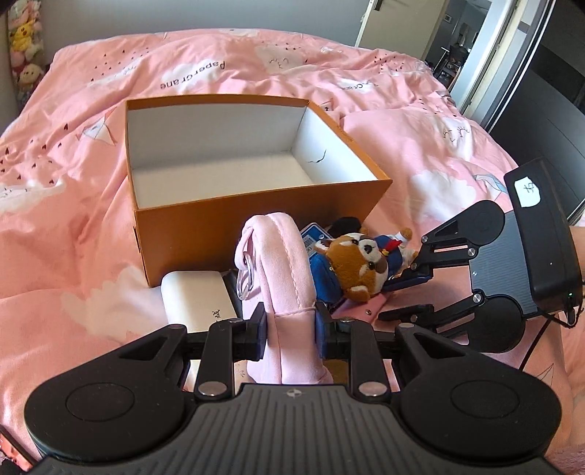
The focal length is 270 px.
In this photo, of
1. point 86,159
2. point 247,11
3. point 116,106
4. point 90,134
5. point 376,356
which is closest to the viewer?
point 376,356

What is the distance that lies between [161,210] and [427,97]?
1.088m

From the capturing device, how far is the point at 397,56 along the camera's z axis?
1.048 meters

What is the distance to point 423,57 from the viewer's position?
193.1cm

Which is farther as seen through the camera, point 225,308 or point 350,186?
point 350,186

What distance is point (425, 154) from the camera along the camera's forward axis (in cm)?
45.3

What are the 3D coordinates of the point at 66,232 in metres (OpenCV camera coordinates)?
(-0.291, -0.015, 0.259)

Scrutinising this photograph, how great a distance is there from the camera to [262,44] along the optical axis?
0.729 meters

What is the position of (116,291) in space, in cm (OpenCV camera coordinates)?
(-19.9, 5.3, 25.8)

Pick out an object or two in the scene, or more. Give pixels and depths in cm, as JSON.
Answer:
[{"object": "plush", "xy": [362, 266], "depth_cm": 25.4}, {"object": "pink pouch", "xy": [289, 263], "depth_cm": 14.5}, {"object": "white power bank", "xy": [197, 296], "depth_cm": 23.9}, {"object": "open orange box", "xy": [204, 228], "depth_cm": 22.8}]

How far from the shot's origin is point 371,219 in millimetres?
429

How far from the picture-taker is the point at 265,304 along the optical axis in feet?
0.444

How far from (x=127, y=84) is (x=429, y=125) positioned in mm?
754

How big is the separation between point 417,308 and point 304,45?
110.5cm

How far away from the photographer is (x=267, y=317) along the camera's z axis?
0.133 meters

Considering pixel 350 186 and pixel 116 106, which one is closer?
pixel 350 186

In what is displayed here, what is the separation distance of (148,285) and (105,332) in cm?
7.1

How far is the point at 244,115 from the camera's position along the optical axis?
390 millimetres
